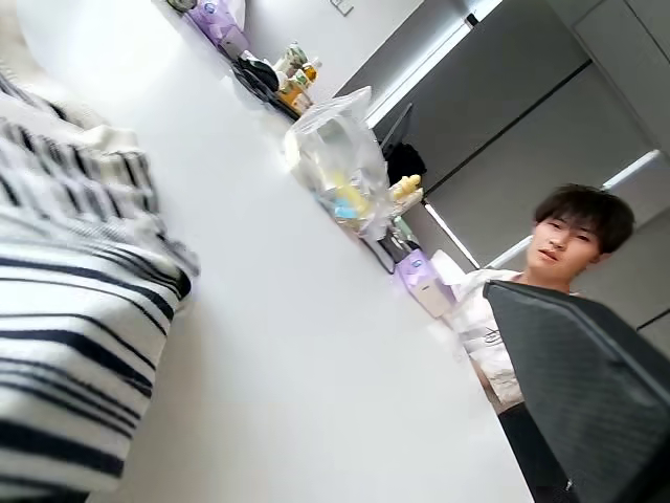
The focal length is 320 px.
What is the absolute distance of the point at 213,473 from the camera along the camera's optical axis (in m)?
0.101

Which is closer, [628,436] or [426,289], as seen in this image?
[628,436]

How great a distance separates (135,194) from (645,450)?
0.620 ft

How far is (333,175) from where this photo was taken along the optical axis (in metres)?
0.503

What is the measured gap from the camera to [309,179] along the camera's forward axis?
0.494 metres

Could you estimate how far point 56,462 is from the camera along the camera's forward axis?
6.6 centimetres

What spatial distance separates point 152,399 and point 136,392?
0.52 inches

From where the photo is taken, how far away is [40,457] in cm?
6.4

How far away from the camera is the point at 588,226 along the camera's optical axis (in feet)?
2.525

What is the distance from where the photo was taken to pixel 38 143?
0.126 meters

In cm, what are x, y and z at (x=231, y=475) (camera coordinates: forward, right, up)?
(10.5, -3.3, -6.8)

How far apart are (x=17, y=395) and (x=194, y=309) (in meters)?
0.074

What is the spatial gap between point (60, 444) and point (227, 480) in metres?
0.053

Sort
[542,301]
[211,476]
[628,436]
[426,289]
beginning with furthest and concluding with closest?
1. [426,289]
2. [211,476]
3. [542,301]
4. [628,436]

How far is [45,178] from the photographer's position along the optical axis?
11.6cm

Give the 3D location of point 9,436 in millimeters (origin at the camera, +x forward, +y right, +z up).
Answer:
(60, -63, -32)

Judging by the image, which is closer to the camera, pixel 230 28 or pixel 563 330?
pixel 563 330

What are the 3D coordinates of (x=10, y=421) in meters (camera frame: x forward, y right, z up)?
(0.061, -0.064, -0.030)

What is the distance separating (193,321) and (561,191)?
0.954m

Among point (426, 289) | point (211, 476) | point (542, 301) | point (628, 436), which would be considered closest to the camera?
point (628, 436)

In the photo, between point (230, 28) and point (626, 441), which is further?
point (230, 28)

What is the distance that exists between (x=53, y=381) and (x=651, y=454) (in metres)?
0.115

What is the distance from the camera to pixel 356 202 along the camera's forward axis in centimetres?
51.4
